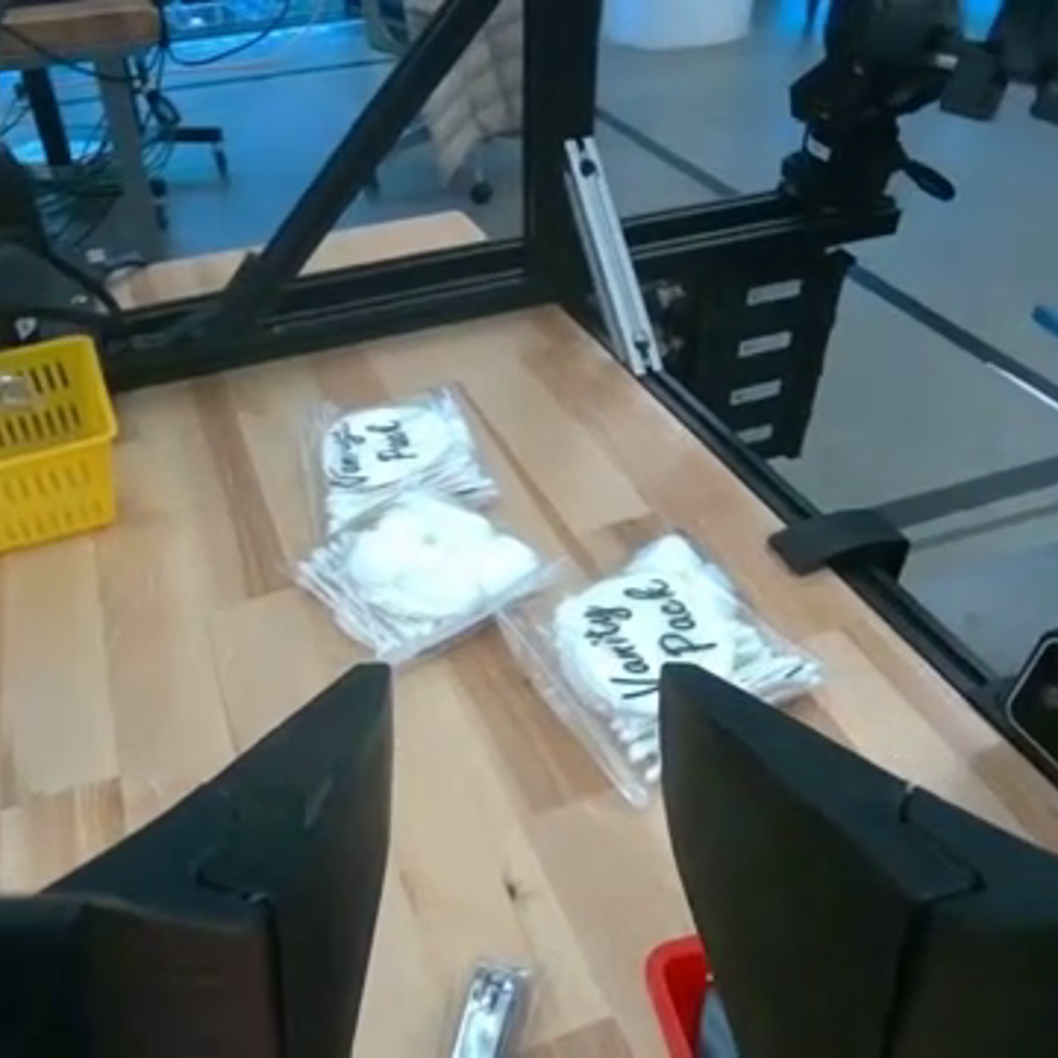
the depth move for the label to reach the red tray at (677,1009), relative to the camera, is closer
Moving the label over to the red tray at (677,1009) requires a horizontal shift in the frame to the right.
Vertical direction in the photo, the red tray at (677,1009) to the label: up.
